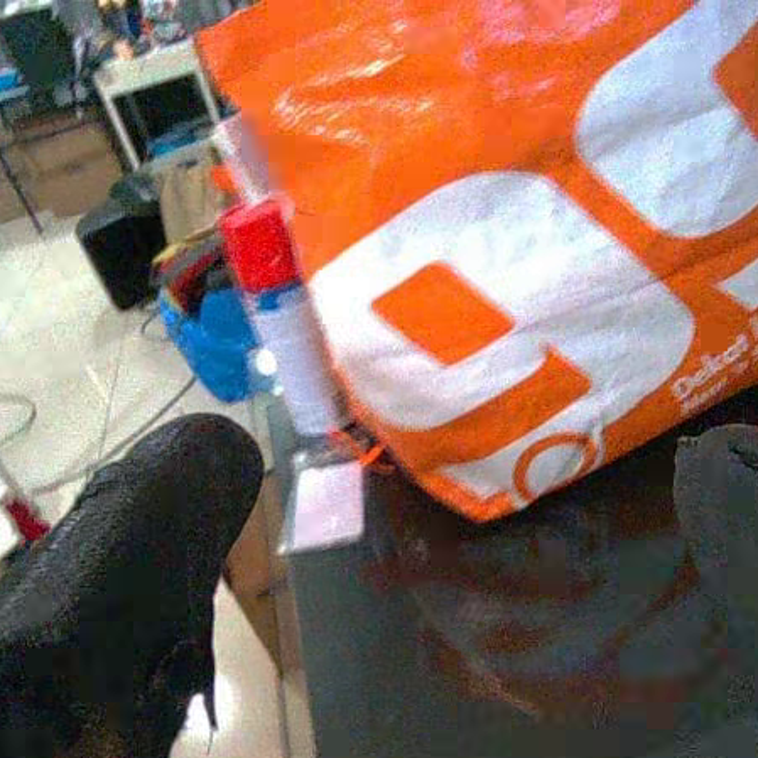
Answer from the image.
What's the depth to the white tag seen at (330, 522) in cm? Number only.

48.1

How wide is the white tag seen at (330, 522) from the gripper's point of view in cm? Number only.

5.0

